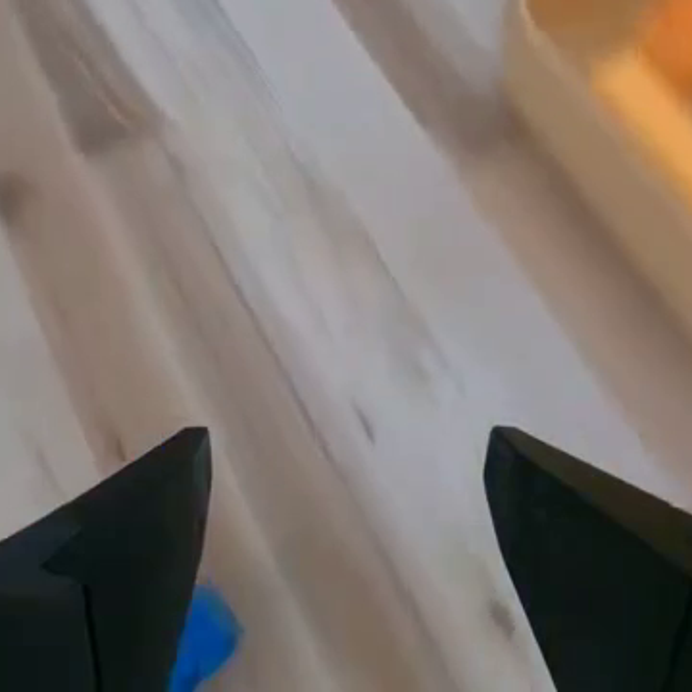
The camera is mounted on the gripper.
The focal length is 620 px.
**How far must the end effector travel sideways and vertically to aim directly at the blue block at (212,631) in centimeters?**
Left by 3.4 centimetres; down by 8.5 centimetres.

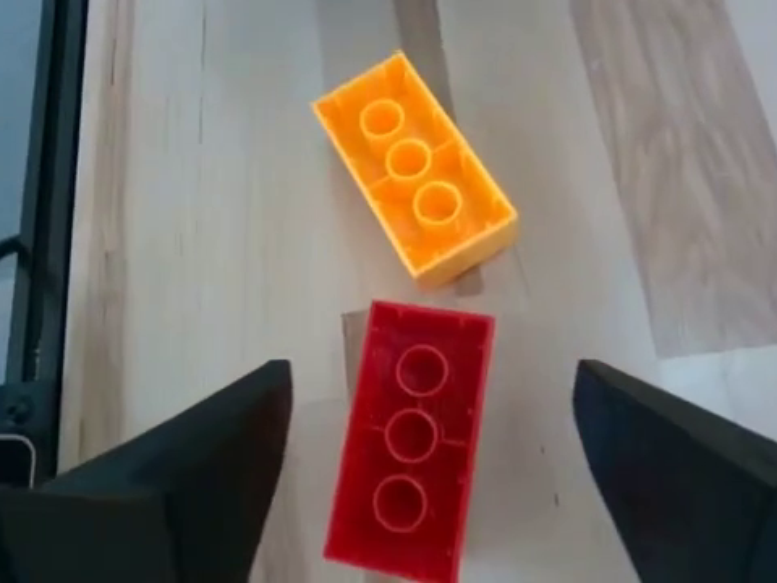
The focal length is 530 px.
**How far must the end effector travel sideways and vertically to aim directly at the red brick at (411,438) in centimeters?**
Left by 0.4 centimetres; down by 1.9 centimetres.

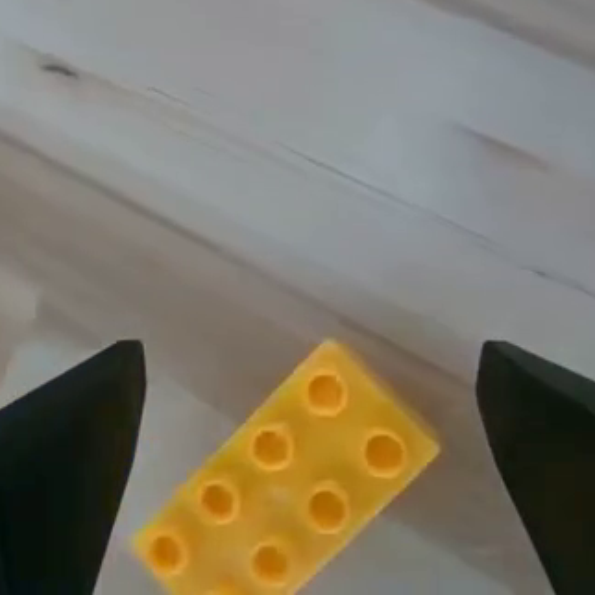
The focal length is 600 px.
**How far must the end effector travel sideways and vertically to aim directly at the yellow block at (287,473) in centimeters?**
Left by 0.4 centimetres; down by 2.9 centimetres.

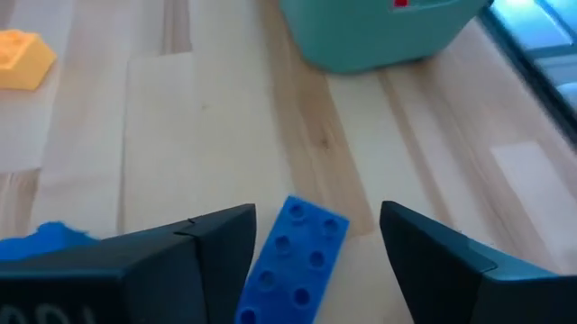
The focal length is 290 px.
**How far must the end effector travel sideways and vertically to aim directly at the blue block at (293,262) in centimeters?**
Left by 0.9 centimetres; down by 3.0 centimetres.

